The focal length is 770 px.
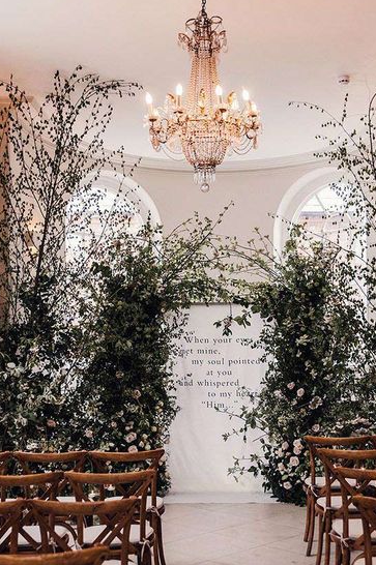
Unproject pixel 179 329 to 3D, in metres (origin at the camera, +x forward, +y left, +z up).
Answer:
(7.37, 0.08, -0.46)

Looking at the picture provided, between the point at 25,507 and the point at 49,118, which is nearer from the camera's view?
the point at 25,507

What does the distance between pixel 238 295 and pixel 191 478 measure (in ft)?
6.41

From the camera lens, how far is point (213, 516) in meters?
6.60

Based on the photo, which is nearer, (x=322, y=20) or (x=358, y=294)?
(x=322, y=20)

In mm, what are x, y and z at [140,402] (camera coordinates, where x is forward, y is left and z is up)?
(6595, 409, -1034)

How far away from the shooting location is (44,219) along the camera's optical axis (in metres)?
6.59

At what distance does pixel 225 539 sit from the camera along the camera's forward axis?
19.1 feet

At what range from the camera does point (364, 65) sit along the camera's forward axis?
6507mm

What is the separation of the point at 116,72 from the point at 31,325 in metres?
2.29

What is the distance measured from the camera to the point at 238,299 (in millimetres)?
7243

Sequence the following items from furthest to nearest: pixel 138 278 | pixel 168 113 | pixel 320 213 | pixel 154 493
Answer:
pixel 320 213
pixel 138 278
pixel 168 113
pixel 154 493

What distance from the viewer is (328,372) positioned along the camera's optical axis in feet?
22.3

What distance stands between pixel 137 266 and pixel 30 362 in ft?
4.14

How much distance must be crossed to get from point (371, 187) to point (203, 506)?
326cm

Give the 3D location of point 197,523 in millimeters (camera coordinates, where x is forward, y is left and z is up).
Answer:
(6377, -79, -2033)

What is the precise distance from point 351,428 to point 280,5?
335 cm

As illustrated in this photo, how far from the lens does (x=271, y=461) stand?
7.23m

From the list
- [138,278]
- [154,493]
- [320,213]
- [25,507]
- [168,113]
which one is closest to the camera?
[25,507]

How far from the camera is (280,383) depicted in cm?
707

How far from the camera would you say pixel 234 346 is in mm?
7863

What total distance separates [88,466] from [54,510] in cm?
166

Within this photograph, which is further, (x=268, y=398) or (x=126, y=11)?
(x=268, y=398)
